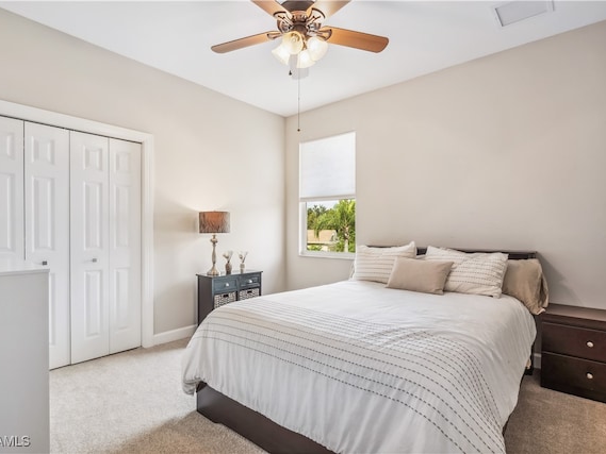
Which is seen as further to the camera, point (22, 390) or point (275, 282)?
point (275, 282)

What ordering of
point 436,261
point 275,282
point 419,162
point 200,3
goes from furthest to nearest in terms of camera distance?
point 275,282, point 419,162, point 436,261, point 200,3

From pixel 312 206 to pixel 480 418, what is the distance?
12.3 feet

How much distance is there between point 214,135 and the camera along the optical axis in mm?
4166

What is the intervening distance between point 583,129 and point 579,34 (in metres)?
0.78

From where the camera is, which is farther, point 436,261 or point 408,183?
point 408,183

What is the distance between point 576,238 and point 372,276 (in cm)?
169

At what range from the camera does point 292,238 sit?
4.99m

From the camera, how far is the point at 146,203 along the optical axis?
348 centimetres

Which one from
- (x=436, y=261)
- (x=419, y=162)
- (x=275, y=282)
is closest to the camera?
(x=436, y=261)

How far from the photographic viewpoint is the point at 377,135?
4.12 metres

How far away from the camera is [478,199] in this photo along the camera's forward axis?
342 cm

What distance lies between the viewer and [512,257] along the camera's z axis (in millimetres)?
3091

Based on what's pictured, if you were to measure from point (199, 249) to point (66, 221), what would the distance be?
4.42 ft

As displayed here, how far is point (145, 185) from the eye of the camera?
348cm

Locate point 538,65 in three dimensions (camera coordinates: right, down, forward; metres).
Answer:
(2.06, -1.41, 3.09)

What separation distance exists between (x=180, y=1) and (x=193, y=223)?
2151mm

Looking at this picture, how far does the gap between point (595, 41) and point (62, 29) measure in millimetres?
4345

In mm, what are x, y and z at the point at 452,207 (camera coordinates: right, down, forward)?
(1514, -195, 3585)

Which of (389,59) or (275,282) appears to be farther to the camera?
(275,282)

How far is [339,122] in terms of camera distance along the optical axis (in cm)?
447

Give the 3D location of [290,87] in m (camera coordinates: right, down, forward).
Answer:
(-0.15, -1.61, 4.03)

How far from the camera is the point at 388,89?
402 cm
